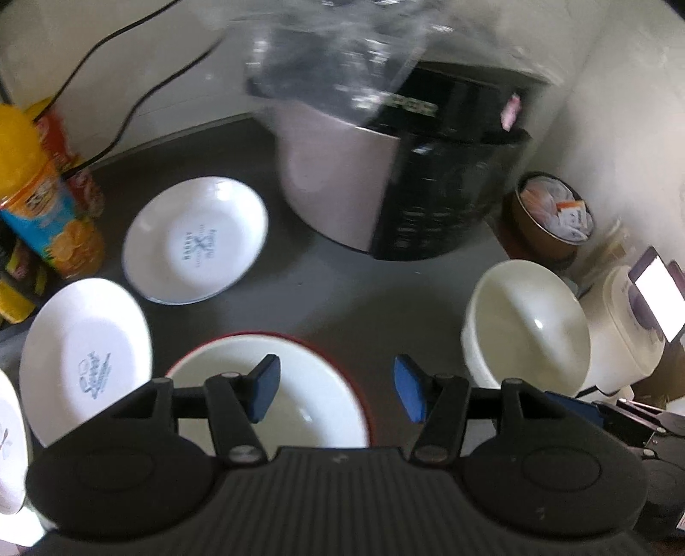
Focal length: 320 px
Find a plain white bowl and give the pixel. (527, 321)
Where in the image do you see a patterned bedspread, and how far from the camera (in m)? I can't find the patterned bedspread in this picture.
